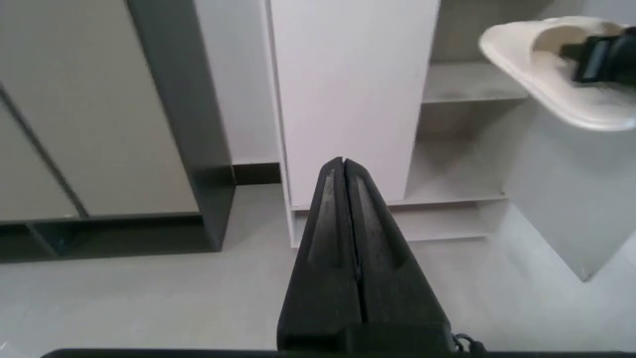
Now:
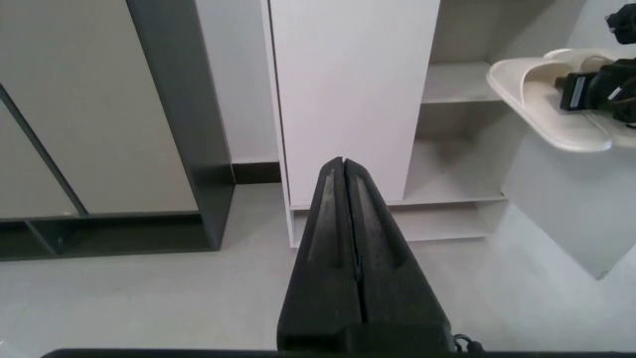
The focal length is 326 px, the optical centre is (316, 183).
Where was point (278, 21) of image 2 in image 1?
[278, 21]
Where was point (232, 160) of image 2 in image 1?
[232, 161]
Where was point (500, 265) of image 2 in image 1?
[501, 264]
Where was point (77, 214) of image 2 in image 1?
[77, 216]
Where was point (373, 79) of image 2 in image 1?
[373, 79]
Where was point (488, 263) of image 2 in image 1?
[489, 262]
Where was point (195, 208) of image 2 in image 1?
[195, 209]
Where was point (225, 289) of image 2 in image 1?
[226, 290]
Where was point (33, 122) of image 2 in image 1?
[33, 124]
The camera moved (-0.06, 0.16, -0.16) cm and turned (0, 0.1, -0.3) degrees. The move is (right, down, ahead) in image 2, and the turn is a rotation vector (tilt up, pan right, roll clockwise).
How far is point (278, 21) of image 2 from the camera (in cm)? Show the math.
Same point in image 1: (278, 21)
Lens distortion: small
Without the rotation = (278, 21) rotated by (0, -0.1, 0.3) degrees = (278, 21)
Shift in x = 278 - 278 = 0 px, too small to triangulate
Estimated depth ~ 51.1 cm
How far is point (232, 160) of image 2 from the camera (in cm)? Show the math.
Same point in image 1: (232, 161)
Lens distortion: small
Without the rotation = (232, 161) rotated by (0, -0.1, 0.3) degrees = (232, 161)
Shift in y = 161 - 160 = 1 px, too small to triangulate
Estimated depth ~ 101.5 cm
